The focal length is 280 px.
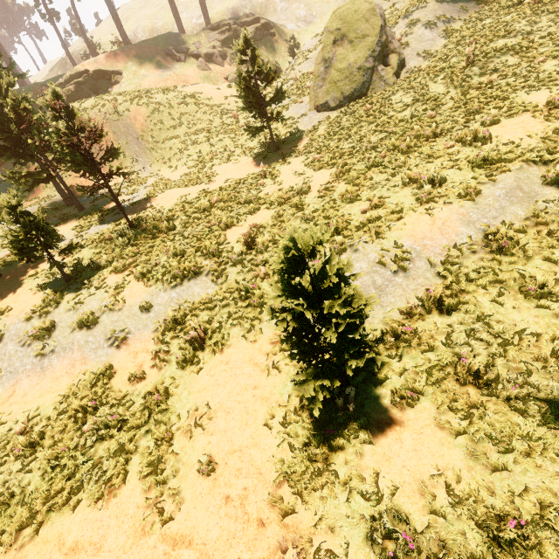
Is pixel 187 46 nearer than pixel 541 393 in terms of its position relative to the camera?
No

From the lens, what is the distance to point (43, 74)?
237 feet

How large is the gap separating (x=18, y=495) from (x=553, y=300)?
38.0 ft

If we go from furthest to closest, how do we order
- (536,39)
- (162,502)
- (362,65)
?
(362,65)
(536,39)
(162,502)

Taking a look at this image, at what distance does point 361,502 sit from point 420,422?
1.58 meters

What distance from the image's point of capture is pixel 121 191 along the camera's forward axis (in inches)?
817

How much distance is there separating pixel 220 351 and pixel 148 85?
35.2 m

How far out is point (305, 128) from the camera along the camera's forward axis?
59.6 ft

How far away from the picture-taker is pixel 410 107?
13.2m

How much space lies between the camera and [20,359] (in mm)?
9047

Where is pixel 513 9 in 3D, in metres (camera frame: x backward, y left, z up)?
(-14.96, -12.51, 14.47)

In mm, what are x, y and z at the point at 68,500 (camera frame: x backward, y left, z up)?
(-5652, 4266, -4460)

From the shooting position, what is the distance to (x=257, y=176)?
610 inches

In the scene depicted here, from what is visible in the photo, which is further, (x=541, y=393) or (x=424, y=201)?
(x=424, y=201)

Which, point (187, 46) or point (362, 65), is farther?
point (187, 46)

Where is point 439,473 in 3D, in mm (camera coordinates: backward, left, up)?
(-4074, -2336, -2833)

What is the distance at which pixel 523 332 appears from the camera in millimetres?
5020

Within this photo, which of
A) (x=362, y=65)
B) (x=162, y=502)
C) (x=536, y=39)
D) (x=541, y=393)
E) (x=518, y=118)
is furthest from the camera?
(x=362, y=65)

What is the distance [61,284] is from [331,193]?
11109mm

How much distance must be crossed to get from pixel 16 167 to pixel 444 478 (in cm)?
3520

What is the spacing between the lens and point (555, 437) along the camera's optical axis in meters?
3.90

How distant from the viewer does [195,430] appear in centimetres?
611

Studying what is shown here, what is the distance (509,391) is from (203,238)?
10.3 m
